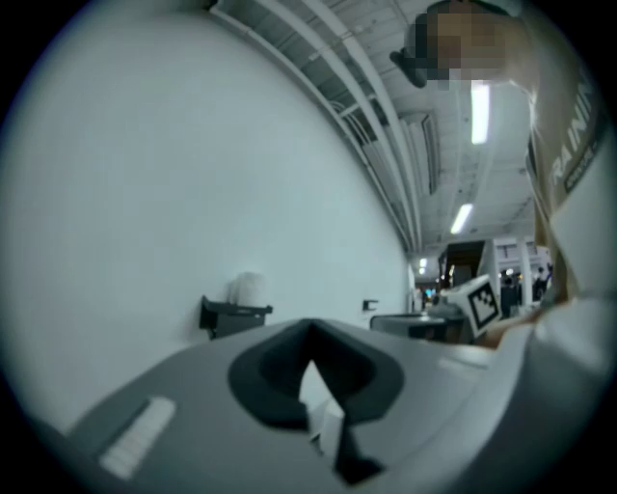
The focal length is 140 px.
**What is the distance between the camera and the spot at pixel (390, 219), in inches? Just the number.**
101.1

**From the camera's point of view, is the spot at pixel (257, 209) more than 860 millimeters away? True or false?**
false

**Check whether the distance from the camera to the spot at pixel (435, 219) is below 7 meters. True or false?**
true

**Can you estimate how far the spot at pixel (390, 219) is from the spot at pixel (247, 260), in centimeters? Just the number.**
281.2

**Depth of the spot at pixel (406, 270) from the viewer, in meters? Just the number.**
4.162

